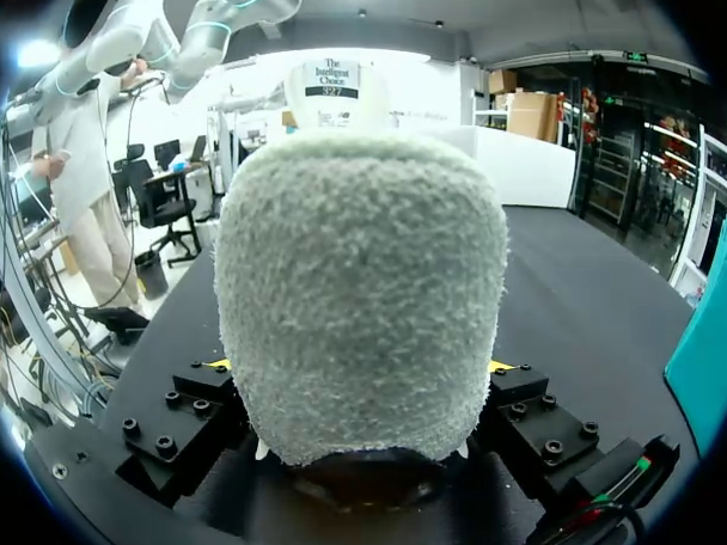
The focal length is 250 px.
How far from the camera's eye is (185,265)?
1.706 metres

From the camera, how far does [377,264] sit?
4.3 centimetres

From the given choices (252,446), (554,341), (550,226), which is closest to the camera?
(252,446)

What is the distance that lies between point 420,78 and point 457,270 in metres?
5.059

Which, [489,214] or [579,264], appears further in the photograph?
[579,264]

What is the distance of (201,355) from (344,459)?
0.135 metres

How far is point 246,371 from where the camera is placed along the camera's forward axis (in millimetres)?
52

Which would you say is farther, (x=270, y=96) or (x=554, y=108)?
(x=554, y=108)

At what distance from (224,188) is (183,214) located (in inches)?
16.57

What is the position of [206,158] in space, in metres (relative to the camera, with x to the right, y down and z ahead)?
(-1.379, -0.987, 1.740)

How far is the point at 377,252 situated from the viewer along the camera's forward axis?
1.69 inches

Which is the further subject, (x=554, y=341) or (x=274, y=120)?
(x=274, y=120)

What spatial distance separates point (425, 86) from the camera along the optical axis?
361.2cm

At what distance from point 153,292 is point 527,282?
1.973 m

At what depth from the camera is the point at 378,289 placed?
0.145 feet

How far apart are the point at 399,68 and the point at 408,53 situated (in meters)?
0.403

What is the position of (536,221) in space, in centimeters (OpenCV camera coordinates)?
(29.5, -8.4, 35.3)

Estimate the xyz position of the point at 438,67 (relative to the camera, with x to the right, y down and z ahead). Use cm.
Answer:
(140.9, -382.0, 343.0)

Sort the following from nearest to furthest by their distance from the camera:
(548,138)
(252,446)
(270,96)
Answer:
(252,446) < (270,96) < (548,138)

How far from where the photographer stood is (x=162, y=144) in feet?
8.289

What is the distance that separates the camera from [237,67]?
1959 mm

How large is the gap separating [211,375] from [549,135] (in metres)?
3.625

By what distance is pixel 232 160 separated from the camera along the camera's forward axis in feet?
5.896
